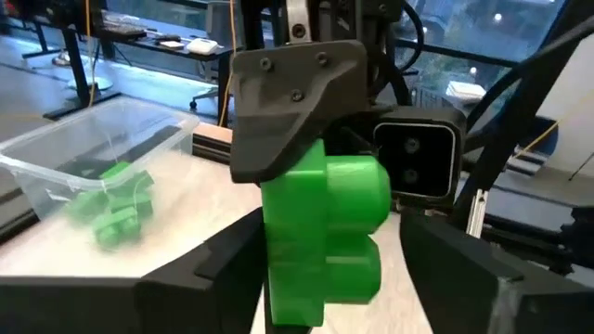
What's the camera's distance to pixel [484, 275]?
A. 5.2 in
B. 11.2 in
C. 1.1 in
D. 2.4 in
D. 2.4 in
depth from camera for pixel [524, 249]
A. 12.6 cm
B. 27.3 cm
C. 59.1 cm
C. 59.1 cm
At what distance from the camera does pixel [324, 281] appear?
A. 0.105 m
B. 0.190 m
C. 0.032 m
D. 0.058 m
A. 0.105 m
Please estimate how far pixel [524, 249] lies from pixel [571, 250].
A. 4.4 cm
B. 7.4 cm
B. 7.4 cm
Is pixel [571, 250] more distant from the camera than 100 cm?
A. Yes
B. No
B. No
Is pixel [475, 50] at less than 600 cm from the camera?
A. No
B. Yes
B. Yes
